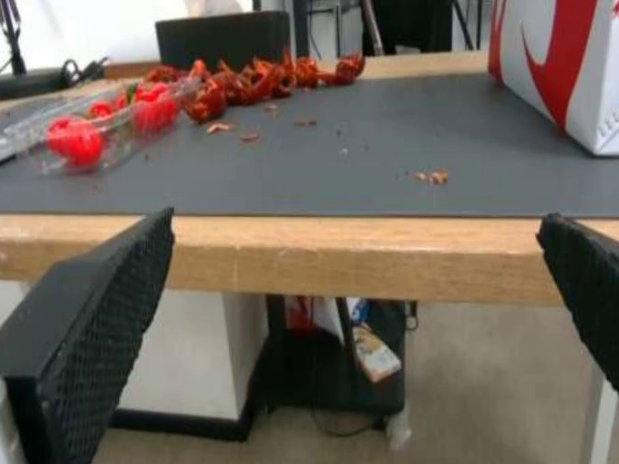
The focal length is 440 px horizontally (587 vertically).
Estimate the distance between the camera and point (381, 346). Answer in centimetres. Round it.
Its depth is about 129 centimetres.
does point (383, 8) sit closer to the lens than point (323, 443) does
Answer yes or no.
No
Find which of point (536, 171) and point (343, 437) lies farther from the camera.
Farther: point (343, 437)
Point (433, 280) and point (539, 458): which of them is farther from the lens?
Point (539, 458).
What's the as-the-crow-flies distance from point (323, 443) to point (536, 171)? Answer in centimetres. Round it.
They're about 102 centimetres apart.
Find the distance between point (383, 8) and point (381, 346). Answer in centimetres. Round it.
Around 193 centimetres, point to point.
